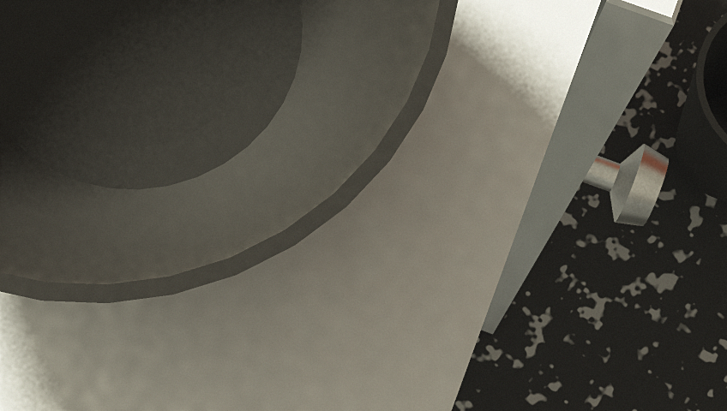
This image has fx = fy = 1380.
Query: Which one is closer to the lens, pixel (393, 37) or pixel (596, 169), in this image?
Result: pixel (393, 37)
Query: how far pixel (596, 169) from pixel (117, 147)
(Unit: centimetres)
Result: 23.0 centimeters
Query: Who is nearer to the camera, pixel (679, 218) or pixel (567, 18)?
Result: pixel (567, 18)
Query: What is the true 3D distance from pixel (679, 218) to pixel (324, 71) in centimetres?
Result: 42.2 centimeters
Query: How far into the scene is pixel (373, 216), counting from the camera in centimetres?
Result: 25.9 centimeters
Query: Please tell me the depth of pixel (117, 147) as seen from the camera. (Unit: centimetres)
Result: 25.8 centimeters
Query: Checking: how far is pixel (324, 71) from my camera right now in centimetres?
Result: 25.7 centimeters
